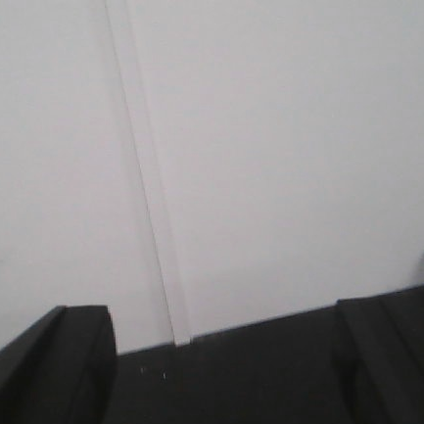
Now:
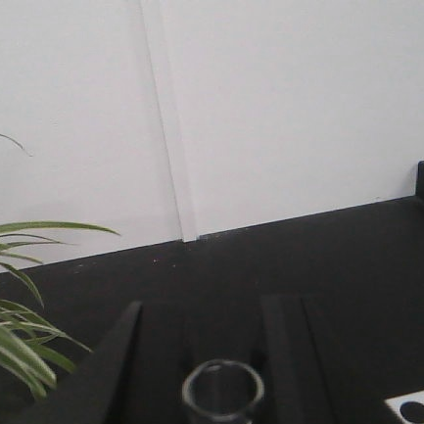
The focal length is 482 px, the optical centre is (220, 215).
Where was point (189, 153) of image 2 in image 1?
[180, 246]
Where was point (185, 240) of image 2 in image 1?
[177, 343]
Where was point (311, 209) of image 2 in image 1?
[317, 302]
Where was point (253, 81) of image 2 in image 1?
[247, 169]
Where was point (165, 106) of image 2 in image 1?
[154, 198]
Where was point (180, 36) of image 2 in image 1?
[168, 126]
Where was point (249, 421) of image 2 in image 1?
moved
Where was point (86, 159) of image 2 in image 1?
[67, 257]
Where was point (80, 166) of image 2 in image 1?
[60, 266]
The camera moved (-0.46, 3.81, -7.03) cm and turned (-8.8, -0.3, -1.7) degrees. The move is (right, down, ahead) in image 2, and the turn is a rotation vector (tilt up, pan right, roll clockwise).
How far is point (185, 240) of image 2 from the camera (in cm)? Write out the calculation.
Same point in image 1: (177, 343)
Lens distortion: small
Without the rotation = (177, 343) rotated by (8.8, 0.3, 1.7) degrees = (178, 265)
Parallax in y = 265 - 240 = 25 px
Pixels from centre = 265 - 215 = 50 px
Depth = (focal length * move down - pixels from centre * move ahead) / parallax = (482 * 3.81 - 50 * (-7.03)) / 25 = (1836.42 - (-351.5)) / 25 = 2187.92 / 25 = 87.5 cm
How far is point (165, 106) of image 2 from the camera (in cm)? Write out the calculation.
Same point in image 1: (154, 198)
Lens distortion: small
Without the rotation = (154, 198) rotated by (8.8, 0.3, 1.7) degrees = (157, 121)
Parallax in y = 121 - 106 = 15 px
Pixels from centre = 121 - 215 = -94 px
Depth = (focal length * move down - pixels from centre * move ahead) / parallax = (482 * 3.81 - (-94) * (-7.03)) / 15 = (1836.42 - 660.82) / 15 = 1175.6 / 15 = 78.4 cm
